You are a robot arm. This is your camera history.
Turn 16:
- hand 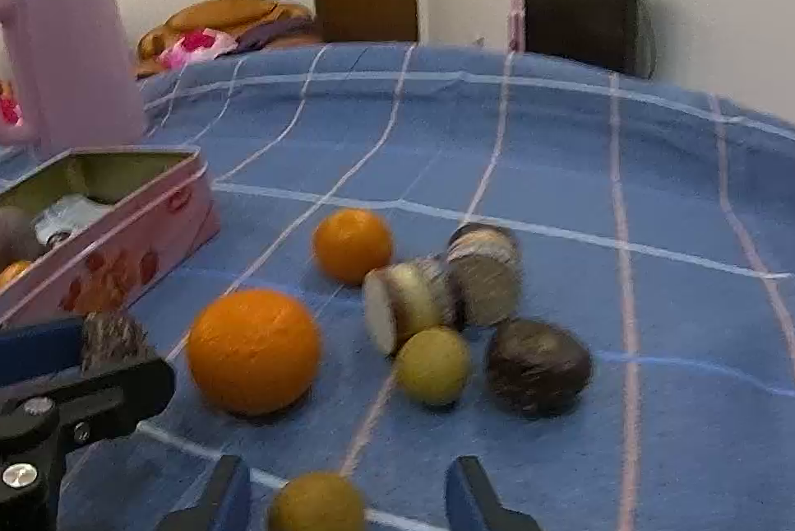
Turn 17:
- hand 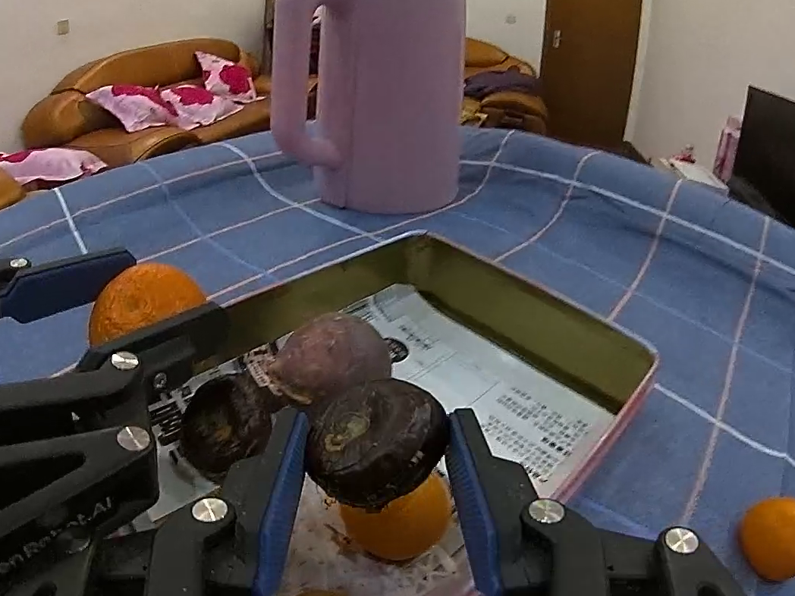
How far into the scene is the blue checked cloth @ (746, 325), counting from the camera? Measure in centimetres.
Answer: approx. 25.6 centimetres
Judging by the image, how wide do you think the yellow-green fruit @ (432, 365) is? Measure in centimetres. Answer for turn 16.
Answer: approx. 2.7 centimetres
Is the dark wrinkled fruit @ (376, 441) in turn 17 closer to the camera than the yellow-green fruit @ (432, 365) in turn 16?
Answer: yep
